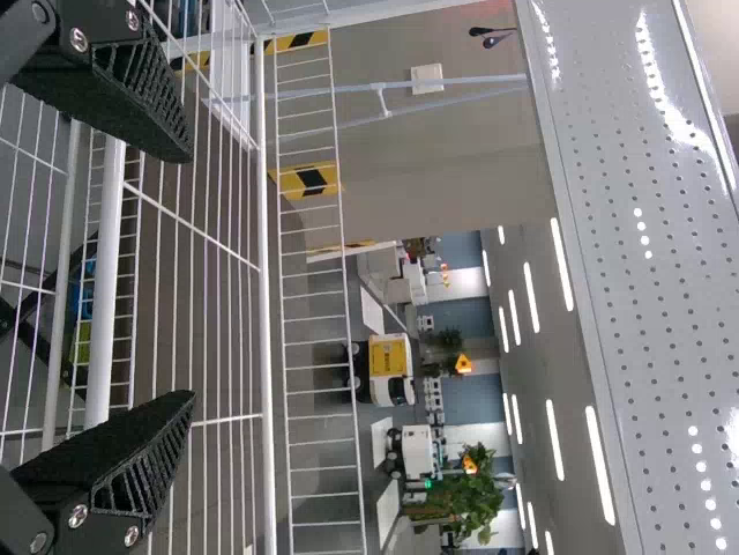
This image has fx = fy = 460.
Input: What distance separates point 102,356 from the camera?
Output: approx. 0.27 meters
Input: What distance separates point 386,224 from the camera?
Output: approx. 2.18 meters
Input: What distance separates point 583,305 from the camera?
Output: approx. 0.47 meters
Input: What distance separates point 670,249 from the camera?
Output: approx. 0.47 meters
